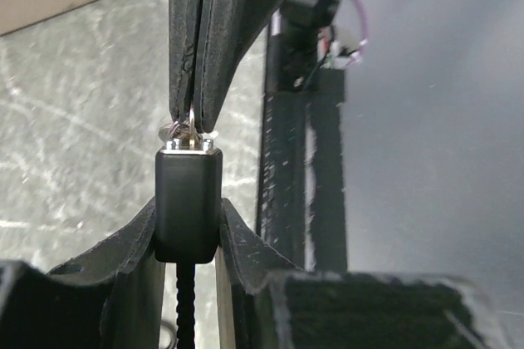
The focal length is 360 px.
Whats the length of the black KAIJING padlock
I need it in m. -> approximately 0.032 meters
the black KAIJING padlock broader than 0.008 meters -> yes
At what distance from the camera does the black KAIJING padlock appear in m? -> approximately 0.099 meters
